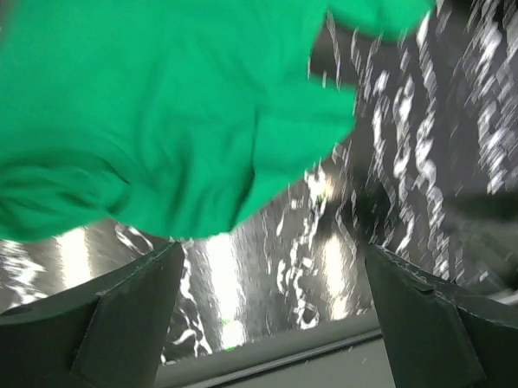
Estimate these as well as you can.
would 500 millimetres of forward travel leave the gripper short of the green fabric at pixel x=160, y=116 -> No
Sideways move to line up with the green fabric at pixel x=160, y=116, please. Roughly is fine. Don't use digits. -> Left by one hundred thirteen millimetres
